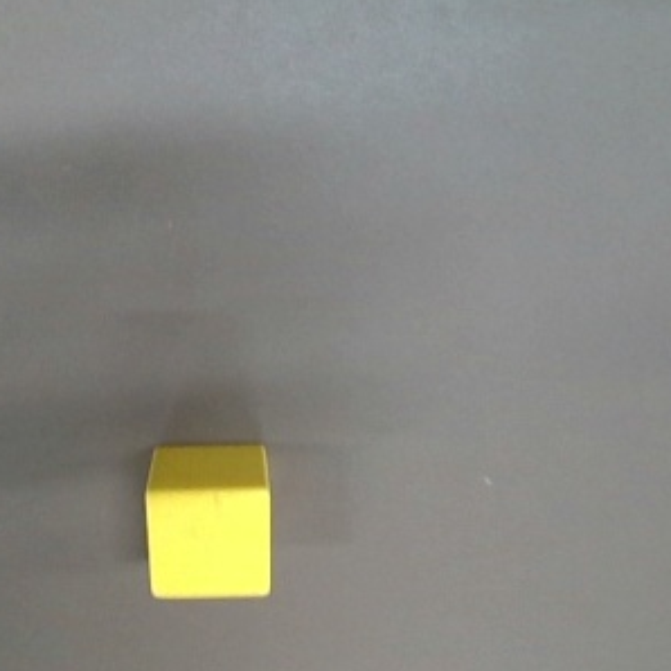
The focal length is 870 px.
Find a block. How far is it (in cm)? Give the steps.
Position in the image: (208, 519)
Edge pixels: (208, 444), (208, 597)
Size in the image = 597 - 444 = 153 px
Real size ≈ 6.5 cm
Distance = focal length * real size / size in the image = 870 * 6.5 / 153 = 37.0 cm
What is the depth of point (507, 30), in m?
0.33
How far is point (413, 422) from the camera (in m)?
0.39
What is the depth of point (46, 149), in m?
0.34
